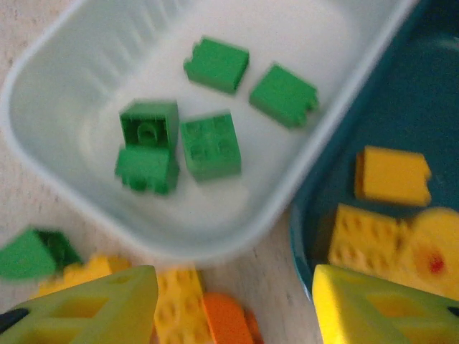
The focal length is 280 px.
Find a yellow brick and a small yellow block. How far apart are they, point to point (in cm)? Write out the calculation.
Yellow brick: pixel (368, 239), depth ≈ 14.6 cm
Small yellow block: pixel (391, 175), depth ≈ 17.7 cm
Difference in the image plane ≈ 4.5 cm
Depth difference = 17.7 − 14.6 = 3.1 cm
Total distance = √(difference in the image plane² + depth difference²) = √(4.5² + 3.1²) = 5.5 cm
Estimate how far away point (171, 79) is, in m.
0.22
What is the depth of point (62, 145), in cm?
18.4
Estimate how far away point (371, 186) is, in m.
0.18
